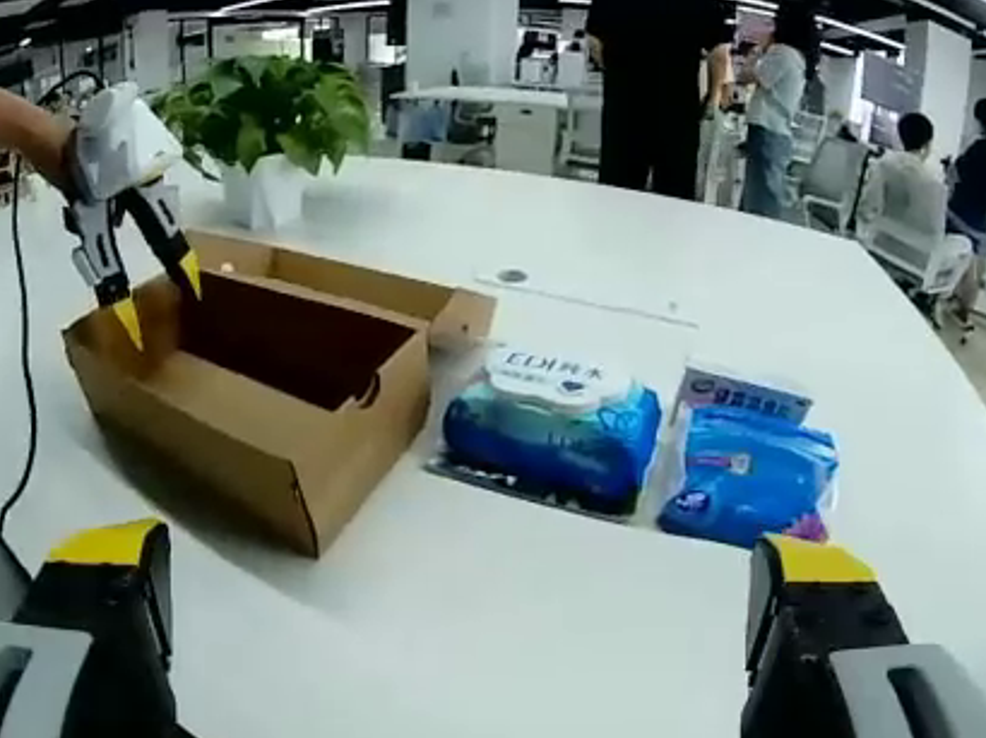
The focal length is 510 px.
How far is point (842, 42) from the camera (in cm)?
415.8
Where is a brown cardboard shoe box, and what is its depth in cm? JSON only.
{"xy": [277, 393], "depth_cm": 43.0}
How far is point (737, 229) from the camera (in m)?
0.911
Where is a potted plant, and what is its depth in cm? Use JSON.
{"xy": [268, 116], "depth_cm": 71.4}
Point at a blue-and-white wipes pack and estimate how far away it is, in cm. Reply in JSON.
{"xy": [556, 421], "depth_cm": 32.8}
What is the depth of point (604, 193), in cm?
107.0
